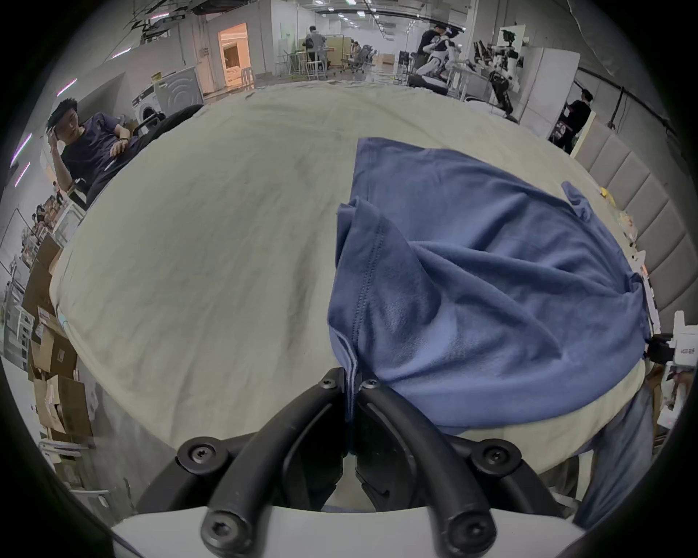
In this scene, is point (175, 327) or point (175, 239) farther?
point (175, 239)

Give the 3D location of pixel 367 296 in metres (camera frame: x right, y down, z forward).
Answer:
(0.012, 0.011, 0.132)

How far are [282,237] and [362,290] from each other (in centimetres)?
8.2

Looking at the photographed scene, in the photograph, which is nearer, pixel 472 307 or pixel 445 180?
pixel 472 307

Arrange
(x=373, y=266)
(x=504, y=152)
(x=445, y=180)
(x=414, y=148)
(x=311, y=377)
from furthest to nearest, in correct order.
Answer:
(x=504, y=152), (x=414, y=148), (x=445, y=180), (x=373, y=266), (x=311, y=377)

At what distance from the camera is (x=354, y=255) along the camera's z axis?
141 mm

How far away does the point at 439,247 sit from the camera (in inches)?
6.19

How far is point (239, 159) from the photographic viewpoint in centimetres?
23.2

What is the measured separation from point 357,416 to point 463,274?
12.4 cm

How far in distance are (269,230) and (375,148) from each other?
0.17 m

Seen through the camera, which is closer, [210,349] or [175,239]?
[210,349]

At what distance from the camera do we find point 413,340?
0.13 meters

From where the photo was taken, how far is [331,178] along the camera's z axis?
7.97 inches

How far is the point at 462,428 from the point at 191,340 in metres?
0.21

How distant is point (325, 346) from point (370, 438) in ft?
0.20

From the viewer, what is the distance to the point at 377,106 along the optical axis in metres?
0.36

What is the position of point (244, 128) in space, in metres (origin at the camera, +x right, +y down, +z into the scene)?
(-0.204, -0.294, 0.299)

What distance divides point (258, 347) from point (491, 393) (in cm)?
16.4

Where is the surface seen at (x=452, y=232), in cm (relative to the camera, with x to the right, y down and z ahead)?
(9.6, -4.4, 17.4)

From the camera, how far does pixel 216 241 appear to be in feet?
0.53

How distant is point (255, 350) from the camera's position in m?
0.12

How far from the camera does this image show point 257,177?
207 mm

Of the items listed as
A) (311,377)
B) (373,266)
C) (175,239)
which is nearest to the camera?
(311,377)
